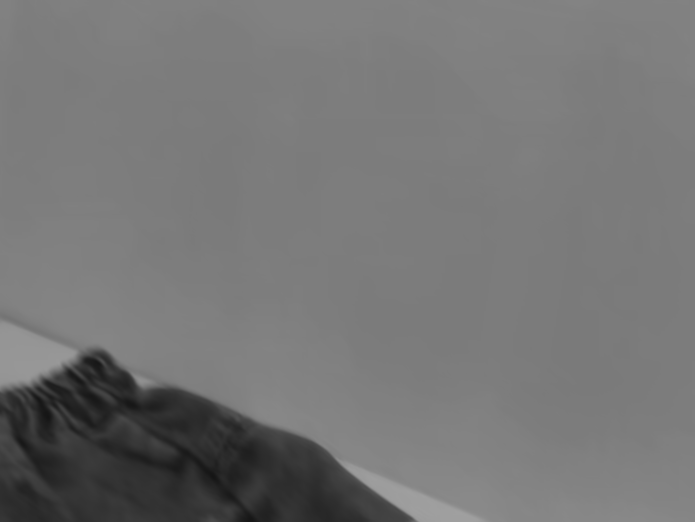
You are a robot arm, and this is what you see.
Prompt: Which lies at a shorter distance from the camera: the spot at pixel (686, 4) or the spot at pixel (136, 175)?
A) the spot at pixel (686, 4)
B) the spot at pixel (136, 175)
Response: A) the spot at pixel (686, 4)

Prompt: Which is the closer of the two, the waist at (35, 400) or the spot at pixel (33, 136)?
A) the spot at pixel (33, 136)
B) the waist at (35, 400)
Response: B) the waist at (35, 400)

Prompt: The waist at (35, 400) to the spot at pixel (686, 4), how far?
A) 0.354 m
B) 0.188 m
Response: A) 0.354 m

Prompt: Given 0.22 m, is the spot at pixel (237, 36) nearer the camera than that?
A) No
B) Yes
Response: A) No

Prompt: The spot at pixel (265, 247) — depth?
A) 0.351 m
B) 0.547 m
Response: B) 0.547 m

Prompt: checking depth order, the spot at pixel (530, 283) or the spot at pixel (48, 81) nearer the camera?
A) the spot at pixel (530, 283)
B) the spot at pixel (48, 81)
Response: A) the spot at pixel (530, 283)

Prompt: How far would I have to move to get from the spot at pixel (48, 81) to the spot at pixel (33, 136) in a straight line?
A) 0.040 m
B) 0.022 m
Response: A) 0.040 m

